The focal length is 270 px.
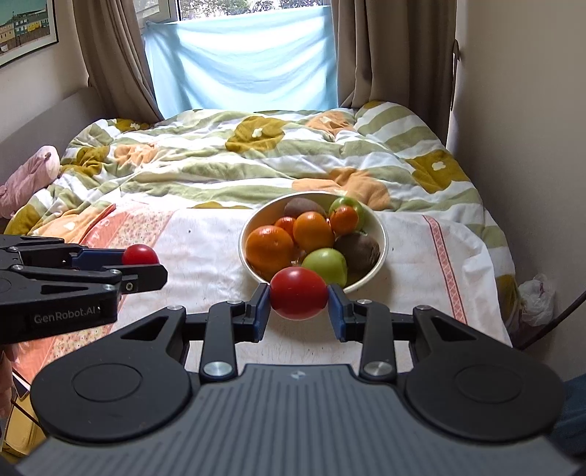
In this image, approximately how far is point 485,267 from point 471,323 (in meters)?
0.083

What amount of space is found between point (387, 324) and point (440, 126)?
1505mm

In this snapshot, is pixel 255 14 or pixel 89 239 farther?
pixel 255 14

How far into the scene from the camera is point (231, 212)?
0.478 meters

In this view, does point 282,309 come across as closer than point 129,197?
Yes

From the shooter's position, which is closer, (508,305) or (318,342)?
(318,342)

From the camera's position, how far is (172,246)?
0.414 meters

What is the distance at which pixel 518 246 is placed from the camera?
2.354 feet

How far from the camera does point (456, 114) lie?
3.736 ft

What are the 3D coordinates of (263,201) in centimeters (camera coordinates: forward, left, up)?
(77.5, 9.3, 6.7)

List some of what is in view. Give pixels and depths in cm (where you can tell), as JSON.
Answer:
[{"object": "cream bowl", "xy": [380, 253], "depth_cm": 33.8}, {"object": "crumpled flowered quilt", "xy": [256, 154], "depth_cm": 96.2}, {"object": "round red tomato", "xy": [298, 293], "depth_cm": 13.1}, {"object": "plastic bag", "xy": [536, 300]}]

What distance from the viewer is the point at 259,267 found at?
0.331 m

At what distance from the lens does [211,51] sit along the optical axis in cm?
131.6

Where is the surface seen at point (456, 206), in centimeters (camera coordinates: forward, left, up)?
(64.3, -43.1, 5.0)

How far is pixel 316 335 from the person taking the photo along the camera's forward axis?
0.959ft

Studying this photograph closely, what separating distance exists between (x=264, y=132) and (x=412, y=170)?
572 mm

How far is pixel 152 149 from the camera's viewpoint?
1.071 metres

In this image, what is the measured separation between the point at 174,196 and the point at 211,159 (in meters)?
0.205
